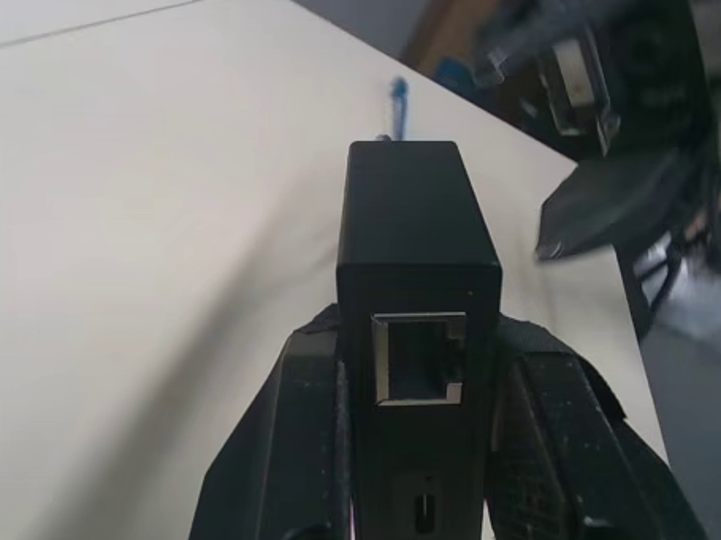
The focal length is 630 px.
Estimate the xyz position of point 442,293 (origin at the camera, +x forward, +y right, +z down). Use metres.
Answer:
(0.076, 0.010, 0.003)

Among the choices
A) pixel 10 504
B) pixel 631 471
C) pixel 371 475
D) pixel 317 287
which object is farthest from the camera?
pixel 317 287

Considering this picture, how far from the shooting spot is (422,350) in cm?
7.9

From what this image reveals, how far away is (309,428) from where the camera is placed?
0.224 feet

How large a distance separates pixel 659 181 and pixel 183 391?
0.158m

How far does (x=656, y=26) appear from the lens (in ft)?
0.530

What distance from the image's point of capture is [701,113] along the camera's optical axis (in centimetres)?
17.5

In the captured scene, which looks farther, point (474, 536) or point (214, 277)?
point (214, 277)

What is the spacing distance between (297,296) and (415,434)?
184mm

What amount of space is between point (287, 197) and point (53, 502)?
0.195 metres

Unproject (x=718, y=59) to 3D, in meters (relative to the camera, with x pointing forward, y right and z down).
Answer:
(0.163, 0.094, -0.055)

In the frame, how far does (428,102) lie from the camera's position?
0.543 m

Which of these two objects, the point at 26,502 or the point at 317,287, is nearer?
the point at 26,502

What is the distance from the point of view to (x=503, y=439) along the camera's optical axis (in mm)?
78

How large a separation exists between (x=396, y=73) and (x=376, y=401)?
52.0cm

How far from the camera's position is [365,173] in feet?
0.340

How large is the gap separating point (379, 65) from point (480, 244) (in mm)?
517

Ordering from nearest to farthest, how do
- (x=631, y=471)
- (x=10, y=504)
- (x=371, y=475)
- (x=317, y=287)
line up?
(x=631, y=471) < (x=371, y=475) < (x=10, y=504) < (x=317, y=287)

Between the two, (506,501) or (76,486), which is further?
(76,486)

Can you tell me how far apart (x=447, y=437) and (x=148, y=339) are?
15.3 centimetres

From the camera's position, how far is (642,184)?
0.582 feet

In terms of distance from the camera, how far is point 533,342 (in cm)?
8.0

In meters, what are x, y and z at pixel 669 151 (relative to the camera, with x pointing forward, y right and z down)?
(0.182, 0.090, -0.035)
